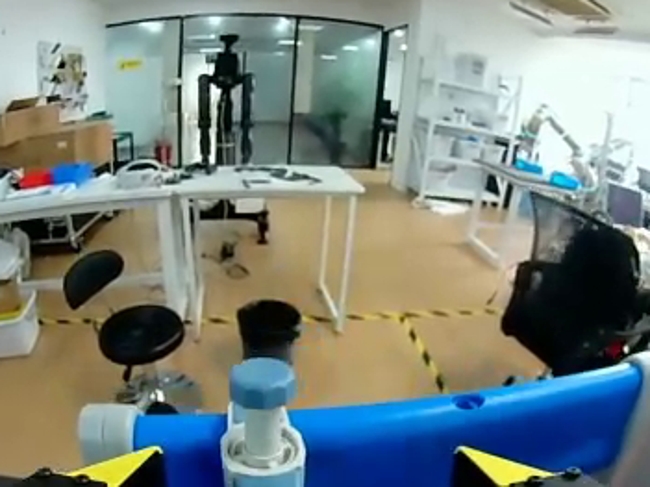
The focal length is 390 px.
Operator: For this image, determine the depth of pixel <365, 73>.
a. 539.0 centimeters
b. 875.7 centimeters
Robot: a. 539.0 centimeters
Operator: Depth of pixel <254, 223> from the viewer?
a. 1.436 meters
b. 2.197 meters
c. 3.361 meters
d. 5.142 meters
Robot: c. 3.361 meters
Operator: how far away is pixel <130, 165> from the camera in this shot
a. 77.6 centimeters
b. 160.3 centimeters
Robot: b. 160.3 centimeters
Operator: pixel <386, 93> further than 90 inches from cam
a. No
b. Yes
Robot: b. Yes
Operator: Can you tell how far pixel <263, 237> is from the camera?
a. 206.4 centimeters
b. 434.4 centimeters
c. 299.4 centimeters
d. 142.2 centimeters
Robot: c. 299.4 centimeters
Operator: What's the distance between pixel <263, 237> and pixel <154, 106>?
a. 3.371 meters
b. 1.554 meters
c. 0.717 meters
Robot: a. 3.371 meters
